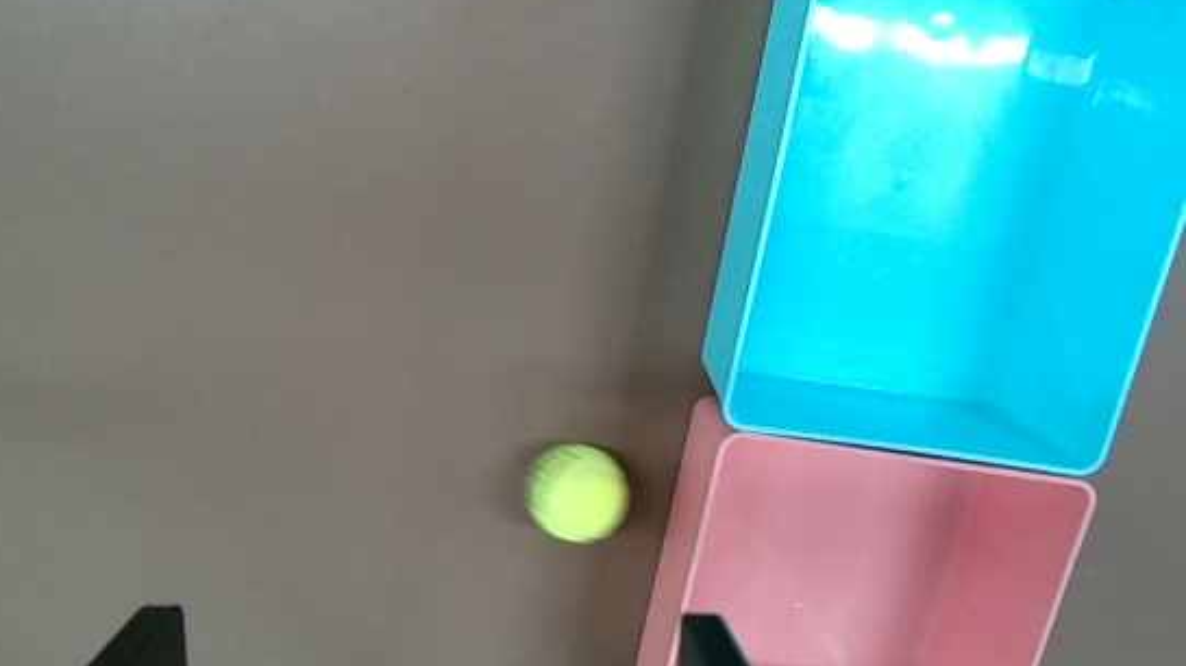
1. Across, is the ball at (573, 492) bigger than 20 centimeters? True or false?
False
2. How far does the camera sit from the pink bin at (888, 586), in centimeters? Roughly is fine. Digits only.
64
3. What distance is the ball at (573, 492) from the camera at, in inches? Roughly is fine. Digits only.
23
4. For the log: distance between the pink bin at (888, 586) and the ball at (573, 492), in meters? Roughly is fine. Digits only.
0.27
